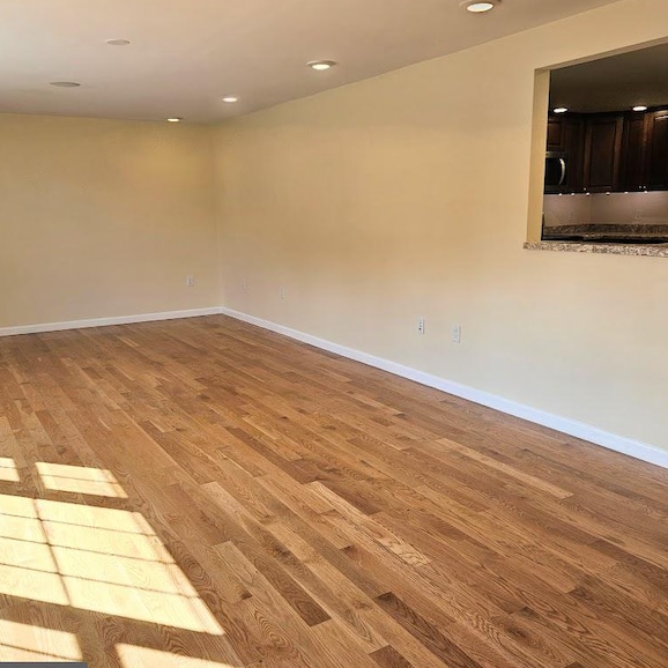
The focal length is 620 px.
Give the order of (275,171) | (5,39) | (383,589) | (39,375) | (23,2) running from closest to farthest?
(383,589) < (23,2) < (5,39) < (39,375) < (275,171)

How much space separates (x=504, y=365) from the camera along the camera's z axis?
13.1ft

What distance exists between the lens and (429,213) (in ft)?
14.4

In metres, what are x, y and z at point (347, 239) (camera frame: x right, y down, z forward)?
(0.11, -0.81, 5.30)

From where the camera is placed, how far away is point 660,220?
590cm

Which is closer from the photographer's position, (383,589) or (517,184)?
(383,589)

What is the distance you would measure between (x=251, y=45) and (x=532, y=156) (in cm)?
180

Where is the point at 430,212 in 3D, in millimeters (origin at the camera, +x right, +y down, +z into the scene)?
(688, -869, 4380)

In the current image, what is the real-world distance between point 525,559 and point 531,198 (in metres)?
2.19

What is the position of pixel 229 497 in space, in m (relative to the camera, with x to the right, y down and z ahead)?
(-0.49, 0.76, 2.88)

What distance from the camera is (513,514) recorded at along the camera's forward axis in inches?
106

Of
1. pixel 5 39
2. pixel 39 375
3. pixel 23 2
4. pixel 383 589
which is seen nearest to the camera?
pixel 383 589

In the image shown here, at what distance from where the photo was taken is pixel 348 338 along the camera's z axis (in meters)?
5.47

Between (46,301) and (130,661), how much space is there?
18.8 ft

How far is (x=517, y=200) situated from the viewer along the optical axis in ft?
12.3

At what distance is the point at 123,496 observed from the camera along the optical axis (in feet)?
9.55

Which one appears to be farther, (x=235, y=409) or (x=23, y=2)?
(x=235, y=409)

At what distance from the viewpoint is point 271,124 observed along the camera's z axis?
6.16 meters

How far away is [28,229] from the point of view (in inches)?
257

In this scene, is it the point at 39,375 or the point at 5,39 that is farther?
the point at 39,375

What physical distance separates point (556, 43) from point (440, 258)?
1.52 meters

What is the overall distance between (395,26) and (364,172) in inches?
65.3

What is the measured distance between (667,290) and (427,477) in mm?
1499
